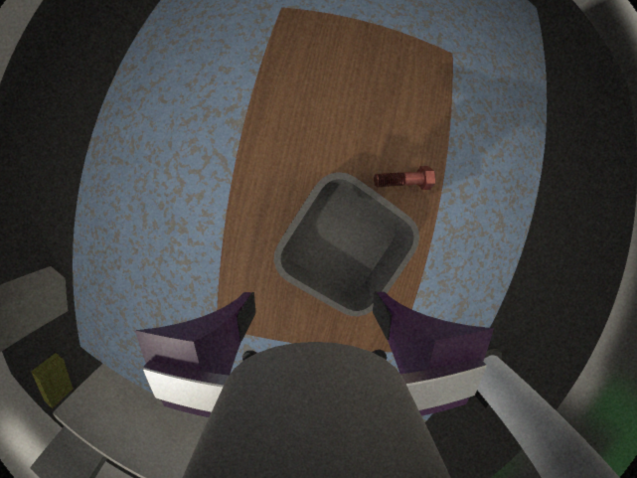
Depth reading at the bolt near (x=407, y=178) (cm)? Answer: ~25.4 cm
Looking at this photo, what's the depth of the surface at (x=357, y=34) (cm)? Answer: ~23.7 cm
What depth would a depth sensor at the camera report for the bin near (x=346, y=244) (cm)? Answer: ~28.1 cm
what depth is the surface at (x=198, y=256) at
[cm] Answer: ~27.6 cm
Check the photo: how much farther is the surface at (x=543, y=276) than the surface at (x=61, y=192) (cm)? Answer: ~28.8 cm
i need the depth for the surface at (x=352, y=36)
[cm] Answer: ~23.8 cm
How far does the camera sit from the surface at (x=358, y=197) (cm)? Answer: ~27.2 cm
